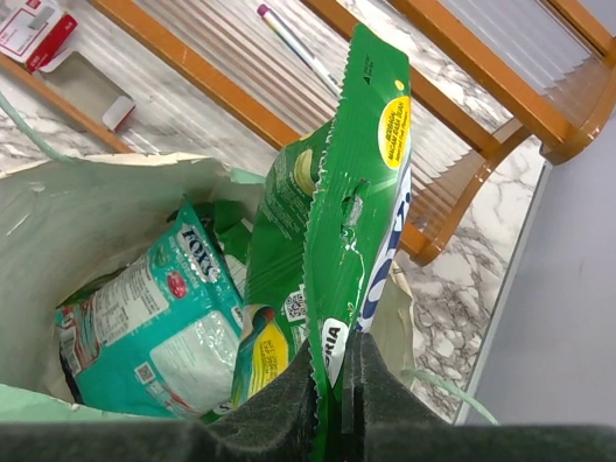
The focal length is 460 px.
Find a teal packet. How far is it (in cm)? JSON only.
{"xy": [151, 343], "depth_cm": 30.2}
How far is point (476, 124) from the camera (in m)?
0.410
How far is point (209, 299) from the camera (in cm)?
29.8
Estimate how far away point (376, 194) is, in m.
0.132
